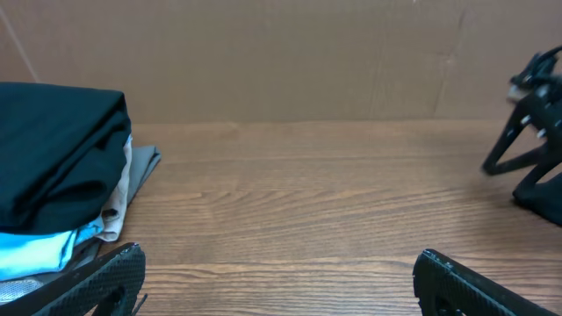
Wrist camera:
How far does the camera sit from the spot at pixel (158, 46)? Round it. Close to 0.52 m.
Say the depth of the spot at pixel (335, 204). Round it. Its depth is about 0.38 m.
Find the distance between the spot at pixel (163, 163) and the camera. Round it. The camera is 0.47 m from the spot at pixel (163, 163).
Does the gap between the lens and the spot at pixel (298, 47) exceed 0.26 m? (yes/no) Yes
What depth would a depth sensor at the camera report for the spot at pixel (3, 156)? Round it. About 0.26 m.
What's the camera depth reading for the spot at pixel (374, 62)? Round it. The depth is 0.56 m.
